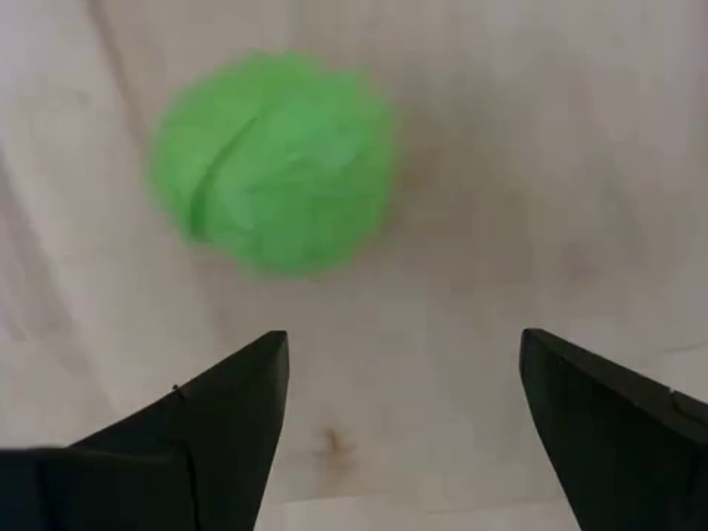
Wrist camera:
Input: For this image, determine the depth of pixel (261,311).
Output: The camera is 14.4 cm from pixel (261,311).
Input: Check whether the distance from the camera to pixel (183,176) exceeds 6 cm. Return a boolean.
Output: True
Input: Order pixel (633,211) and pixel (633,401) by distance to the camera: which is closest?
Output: Should be pixel (633,401).
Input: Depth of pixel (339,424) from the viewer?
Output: Looks like 15.1 cm.
